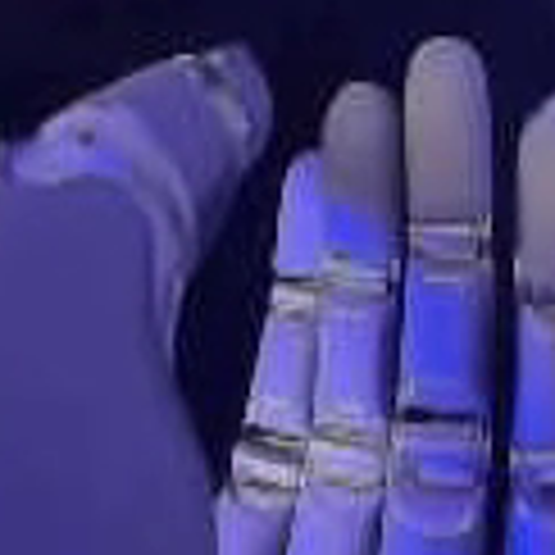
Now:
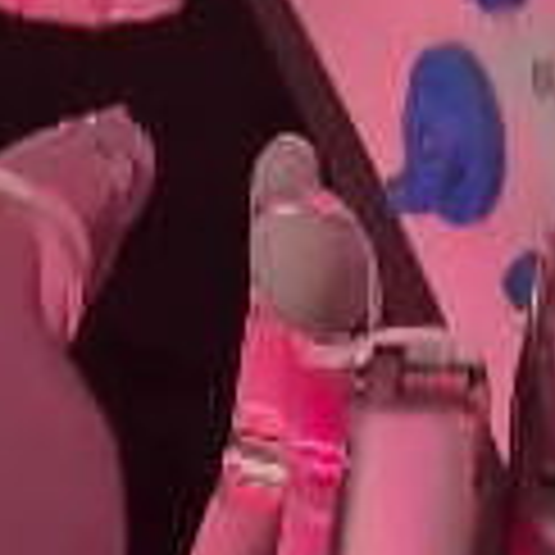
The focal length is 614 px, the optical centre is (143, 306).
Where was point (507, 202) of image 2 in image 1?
out of view
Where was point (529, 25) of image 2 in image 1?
out of view
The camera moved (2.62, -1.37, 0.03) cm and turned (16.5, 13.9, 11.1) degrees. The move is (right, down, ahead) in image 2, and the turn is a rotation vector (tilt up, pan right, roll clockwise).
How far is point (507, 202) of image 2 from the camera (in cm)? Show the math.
Same point in image 1: out of view, so can't triangulate
Depth ≈ 21.4 cm
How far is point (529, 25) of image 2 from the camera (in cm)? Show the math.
Same point in image 1: out of view, so can't triangulate
Depth ≈ 17.3 cm
